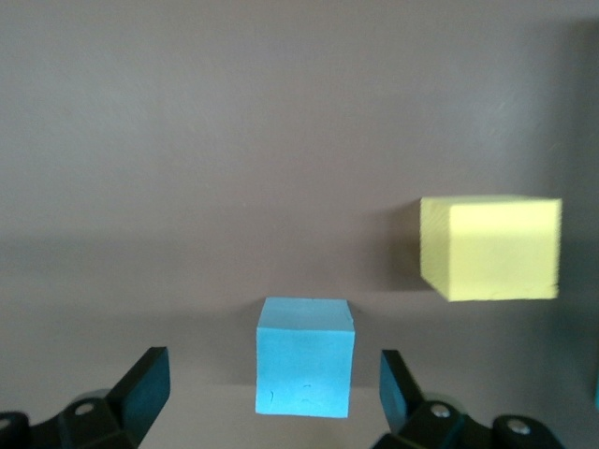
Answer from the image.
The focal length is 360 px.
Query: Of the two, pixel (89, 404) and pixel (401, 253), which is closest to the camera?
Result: Pixel (89, 404).
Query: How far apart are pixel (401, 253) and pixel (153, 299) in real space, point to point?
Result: Approximately 192 mm.
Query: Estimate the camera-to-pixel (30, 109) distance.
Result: Approximately 259 mm.
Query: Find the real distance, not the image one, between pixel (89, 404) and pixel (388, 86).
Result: Approximately 244 mm.
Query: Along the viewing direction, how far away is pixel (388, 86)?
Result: Approximately 253 mm.
